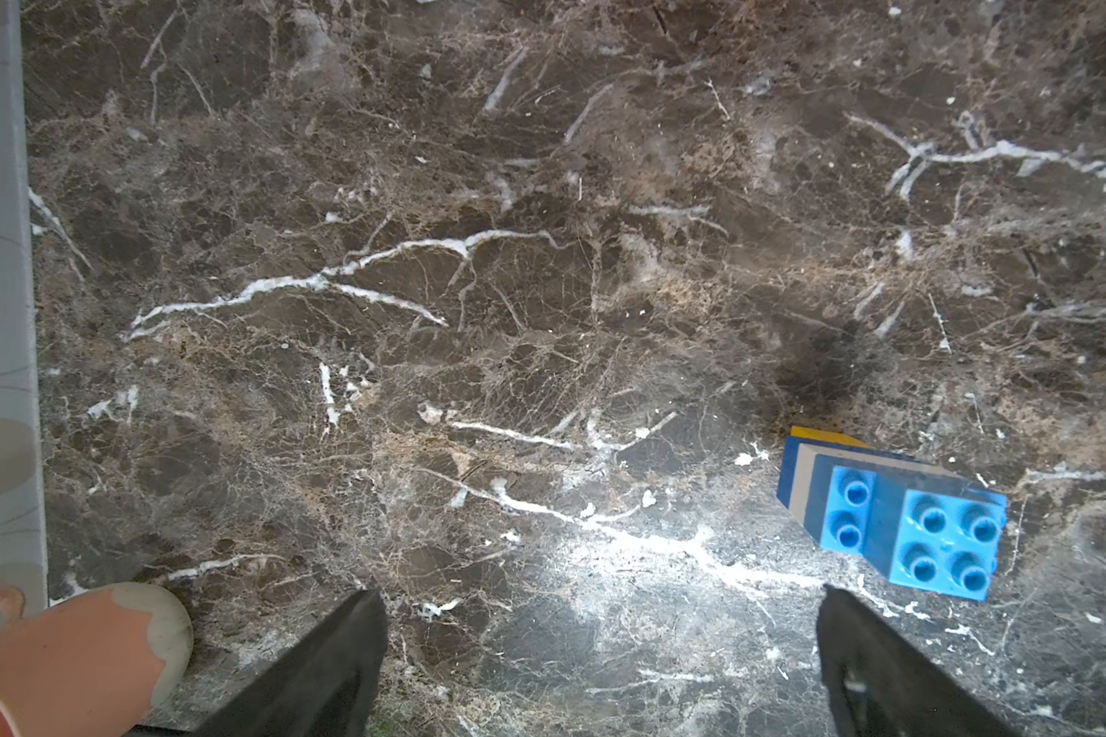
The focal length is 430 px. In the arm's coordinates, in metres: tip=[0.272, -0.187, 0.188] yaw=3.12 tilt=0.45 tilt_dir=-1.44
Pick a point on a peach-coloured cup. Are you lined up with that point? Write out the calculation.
Peach-coloured cup: pixel (86, 655)
Going straight down, the gripper lands at: (622, 450)
Offset right in the image ≈ -0.313 m
Offset up in the image ≈ -0.108 m
Image right, in the arm's axes = (cos(yaw), sin(yaw)) = (cos(3.12), sin(3.12)) = (-1.000, 0.022)
Image up, in the arm's axes = (-sin(yaw), cos(yaw)) = (-0.022, -1.000)
Move = offset right × image right + offset up × image up = -0.313 × (-1.000, 0.022) + (-0.108) × (-0.022, -1.000) = (0.315, 0.101) m
Goal = tip + move = (0.272, -0.187) + (0.315, 0.101) = (0.587, -0.086) m
Distance to move = √(0.315² + 0.101²) = 0.331 m
Lined up (within 0.02 m)? 0.331 ≥ 0.02, so no
